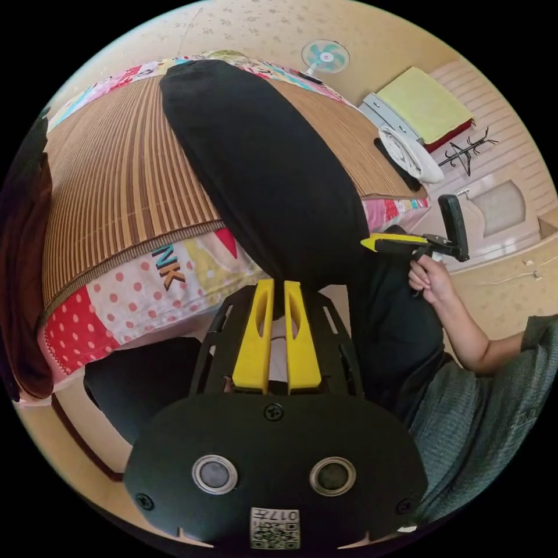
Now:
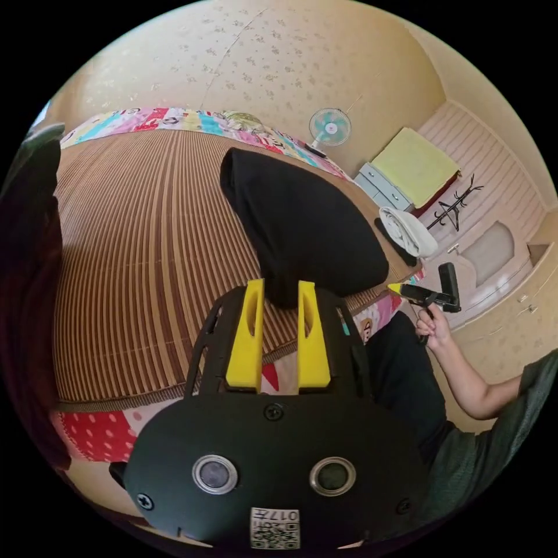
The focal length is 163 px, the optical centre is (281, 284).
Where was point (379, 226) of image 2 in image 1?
[379, 146]
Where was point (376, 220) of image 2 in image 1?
[376, 140]
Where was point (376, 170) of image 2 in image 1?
[382, 102]
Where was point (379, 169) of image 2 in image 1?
[385, 101]
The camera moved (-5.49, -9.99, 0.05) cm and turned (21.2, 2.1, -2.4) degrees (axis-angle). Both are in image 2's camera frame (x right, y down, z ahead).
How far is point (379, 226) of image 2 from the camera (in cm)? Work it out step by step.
Same point in image 1: (379, 146)
Lens distortion: too large to triangulate
Depth: about 76.1 cm
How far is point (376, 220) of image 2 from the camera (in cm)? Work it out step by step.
Same point in image 1: (376, 140)
Lens distortion: too large to triangulate
Depth: about 77.6 cm
